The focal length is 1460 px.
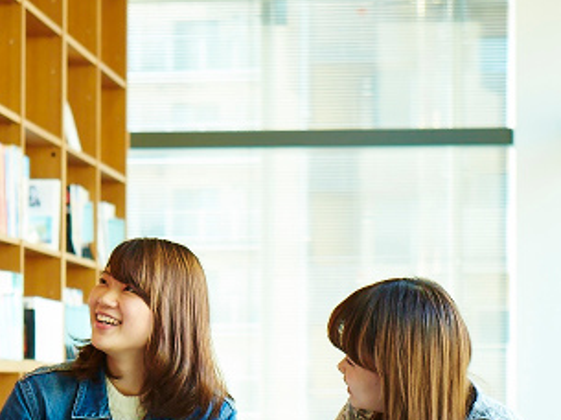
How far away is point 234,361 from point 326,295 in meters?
0.66

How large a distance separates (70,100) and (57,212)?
2.75ft

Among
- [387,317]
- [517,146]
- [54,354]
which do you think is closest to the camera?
[387,317]

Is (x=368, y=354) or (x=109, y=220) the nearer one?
(x=368, y=354)

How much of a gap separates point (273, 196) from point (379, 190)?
0.62m

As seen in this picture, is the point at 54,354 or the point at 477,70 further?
the point at 477,70

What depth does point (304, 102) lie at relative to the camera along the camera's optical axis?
8.56m

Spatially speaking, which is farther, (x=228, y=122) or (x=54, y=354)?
(x=228, y=122)

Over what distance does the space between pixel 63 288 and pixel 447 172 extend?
128 inches

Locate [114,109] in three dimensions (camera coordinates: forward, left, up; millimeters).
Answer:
(6764, 769, 466)

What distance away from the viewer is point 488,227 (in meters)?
8.35

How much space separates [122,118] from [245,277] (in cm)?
201

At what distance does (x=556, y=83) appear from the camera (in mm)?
7972

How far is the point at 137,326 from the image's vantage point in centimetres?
259

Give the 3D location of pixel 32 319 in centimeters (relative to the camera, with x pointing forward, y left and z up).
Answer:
(538, 93, -41)

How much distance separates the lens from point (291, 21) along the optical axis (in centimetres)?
860

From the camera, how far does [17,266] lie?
5216 millimetres

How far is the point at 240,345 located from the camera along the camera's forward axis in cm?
852

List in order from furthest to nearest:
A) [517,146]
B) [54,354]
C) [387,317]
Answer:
[517,146]
[54,354]
[387,317]

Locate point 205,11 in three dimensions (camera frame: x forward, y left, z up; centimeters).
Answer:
(864, 45, 116)

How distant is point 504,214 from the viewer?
27.4ft

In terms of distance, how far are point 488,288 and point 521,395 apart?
0.74 m

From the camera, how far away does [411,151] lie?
332 inches
